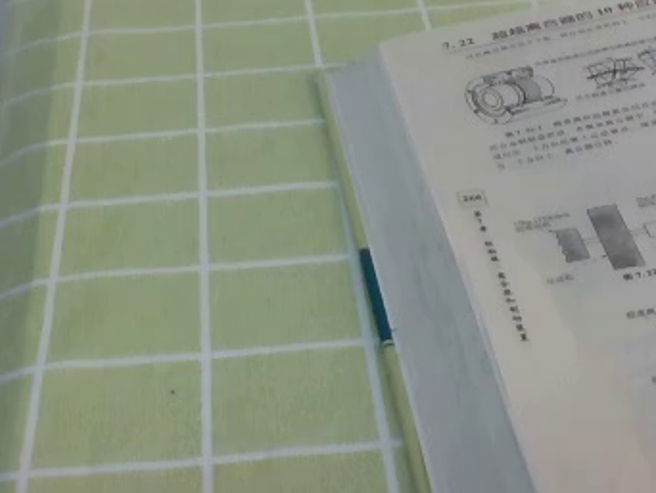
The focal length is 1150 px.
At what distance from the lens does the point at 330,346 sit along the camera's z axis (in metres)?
0.354

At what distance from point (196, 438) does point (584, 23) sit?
0.233 metres

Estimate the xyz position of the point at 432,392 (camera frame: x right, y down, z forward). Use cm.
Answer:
(2.9, 4.1, 32.5)

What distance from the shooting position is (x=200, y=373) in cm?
34.7

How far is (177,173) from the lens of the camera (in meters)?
0.430

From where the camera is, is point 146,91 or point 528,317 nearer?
point 528,317

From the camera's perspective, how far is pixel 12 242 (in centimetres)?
40.4

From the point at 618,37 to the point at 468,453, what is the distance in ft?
0.677

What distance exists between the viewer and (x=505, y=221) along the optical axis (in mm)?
366

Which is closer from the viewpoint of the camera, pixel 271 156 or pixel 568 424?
pixel 568 424

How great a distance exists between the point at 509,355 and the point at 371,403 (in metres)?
0.043

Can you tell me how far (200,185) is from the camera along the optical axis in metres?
0.423

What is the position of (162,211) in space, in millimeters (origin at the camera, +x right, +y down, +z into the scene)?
(-59, -12, 411)

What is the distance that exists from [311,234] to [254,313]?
43 mm

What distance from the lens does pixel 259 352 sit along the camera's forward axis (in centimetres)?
35.3

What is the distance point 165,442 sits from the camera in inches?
12.84

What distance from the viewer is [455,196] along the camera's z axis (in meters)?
0.381

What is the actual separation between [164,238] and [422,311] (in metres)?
0.101

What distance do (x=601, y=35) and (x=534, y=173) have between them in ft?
0.294

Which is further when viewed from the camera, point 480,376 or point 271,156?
point 271,156

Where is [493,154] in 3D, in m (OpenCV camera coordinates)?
(0.057, -0.031, 0.396)
